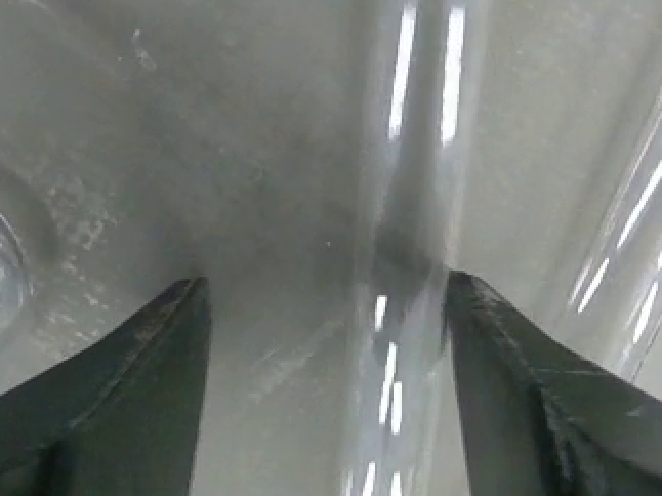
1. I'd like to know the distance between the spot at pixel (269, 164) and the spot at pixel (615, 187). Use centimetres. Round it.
The distance is about 7 centimetres.
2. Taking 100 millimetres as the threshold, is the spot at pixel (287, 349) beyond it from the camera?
Yes
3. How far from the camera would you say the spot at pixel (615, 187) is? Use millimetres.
Looks like 150 millimetres.
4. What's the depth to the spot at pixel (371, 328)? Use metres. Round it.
About 0.16 metres.
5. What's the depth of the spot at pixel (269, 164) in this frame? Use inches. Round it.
6 inches.
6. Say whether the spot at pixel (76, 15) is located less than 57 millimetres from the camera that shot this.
No
